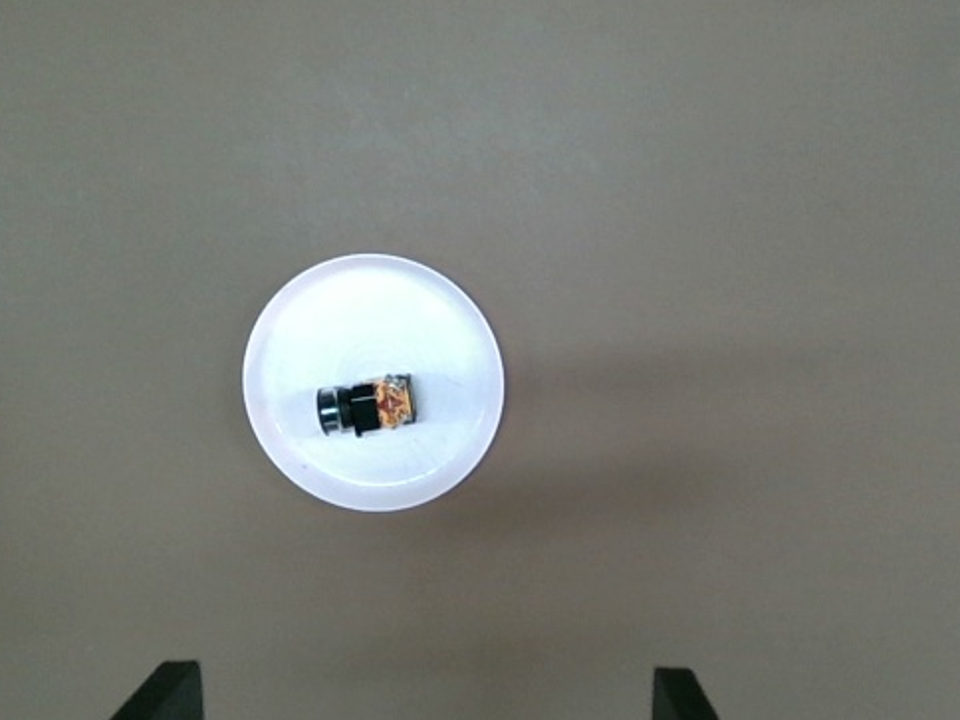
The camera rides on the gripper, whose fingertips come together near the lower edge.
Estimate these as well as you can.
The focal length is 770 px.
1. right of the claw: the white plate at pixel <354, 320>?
no
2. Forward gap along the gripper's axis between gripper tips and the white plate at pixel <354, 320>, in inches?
~15.4 in
